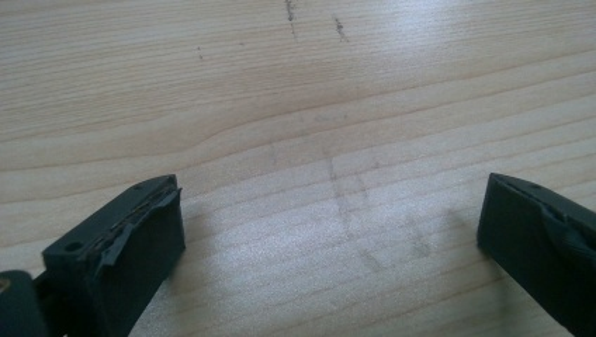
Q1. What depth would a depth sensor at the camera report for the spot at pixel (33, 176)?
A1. about 10.8 cm

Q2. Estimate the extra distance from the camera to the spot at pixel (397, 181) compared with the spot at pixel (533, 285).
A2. about 3.8 cm

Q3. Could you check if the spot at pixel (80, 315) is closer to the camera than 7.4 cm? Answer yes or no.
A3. yes

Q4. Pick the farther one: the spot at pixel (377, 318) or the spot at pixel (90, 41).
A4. the spot at pixel (90, 41)

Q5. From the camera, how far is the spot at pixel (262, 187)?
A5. about 10.8 cm

